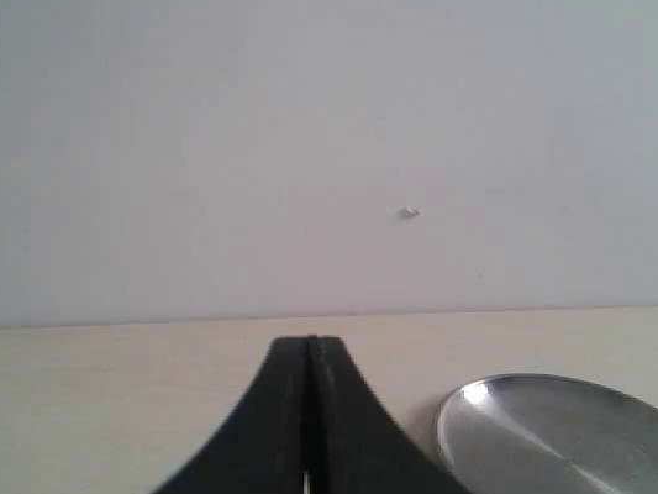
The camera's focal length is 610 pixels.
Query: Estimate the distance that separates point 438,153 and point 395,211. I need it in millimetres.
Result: 79 mm
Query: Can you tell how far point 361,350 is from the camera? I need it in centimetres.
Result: 64.5 cm
